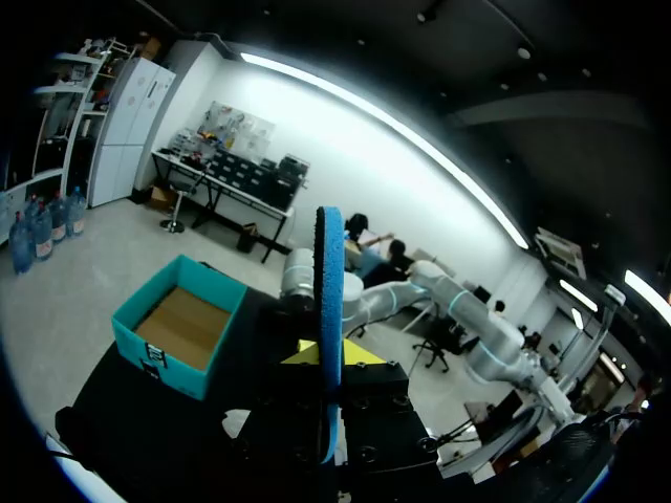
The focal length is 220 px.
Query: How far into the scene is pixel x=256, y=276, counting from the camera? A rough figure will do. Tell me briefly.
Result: 2.5 metres, roughly.
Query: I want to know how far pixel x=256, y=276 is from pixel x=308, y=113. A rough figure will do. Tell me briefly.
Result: roughly 2.3 metres
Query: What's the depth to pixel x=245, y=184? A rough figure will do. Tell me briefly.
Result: I'd say 2.5 metres.
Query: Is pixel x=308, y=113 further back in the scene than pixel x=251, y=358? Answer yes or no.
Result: Yes.
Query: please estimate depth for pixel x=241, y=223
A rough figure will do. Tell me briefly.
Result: About 3.2 metres.
